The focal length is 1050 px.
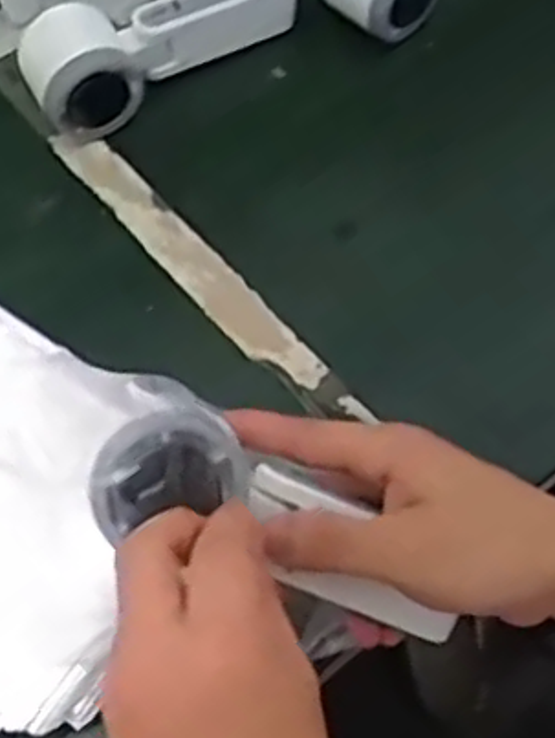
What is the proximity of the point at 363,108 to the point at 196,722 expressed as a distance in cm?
36.4

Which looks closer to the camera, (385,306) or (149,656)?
(149,656)

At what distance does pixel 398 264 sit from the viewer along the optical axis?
0.594 meters

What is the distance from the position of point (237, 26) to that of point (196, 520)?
0.365m

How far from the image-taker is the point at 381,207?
0.582m

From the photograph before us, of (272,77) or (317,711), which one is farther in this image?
(272,77)

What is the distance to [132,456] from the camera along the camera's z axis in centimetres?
38.4

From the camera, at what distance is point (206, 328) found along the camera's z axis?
567 millimetres

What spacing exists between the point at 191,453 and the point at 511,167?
50.7 centimetres

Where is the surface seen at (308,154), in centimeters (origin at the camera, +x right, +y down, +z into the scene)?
(1.7, -12.2, 60.7)

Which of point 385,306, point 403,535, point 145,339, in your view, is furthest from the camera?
point 385,306

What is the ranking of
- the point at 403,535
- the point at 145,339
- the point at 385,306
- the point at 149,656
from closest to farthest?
1. the point at 149,656
2. the point at 403,535
3. the point at 145,339
4. the point at 385,306

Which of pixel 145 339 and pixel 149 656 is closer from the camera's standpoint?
pixel 149 656

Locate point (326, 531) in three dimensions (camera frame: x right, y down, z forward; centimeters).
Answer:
(1.9, 6.2, 39.8)

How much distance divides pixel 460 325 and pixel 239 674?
1.026ft

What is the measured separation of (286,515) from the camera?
0.405 m

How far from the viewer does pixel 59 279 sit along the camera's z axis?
0.579 meters

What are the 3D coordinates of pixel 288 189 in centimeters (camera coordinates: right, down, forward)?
(0.6, -10.7, 63.7)

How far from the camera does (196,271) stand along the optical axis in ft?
1.886

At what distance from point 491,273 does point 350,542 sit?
19.7 centimetres

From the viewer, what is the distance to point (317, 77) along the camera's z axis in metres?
0.607

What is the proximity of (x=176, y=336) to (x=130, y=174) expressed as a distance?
0.341 feet

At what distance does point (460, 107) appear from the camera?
824mm
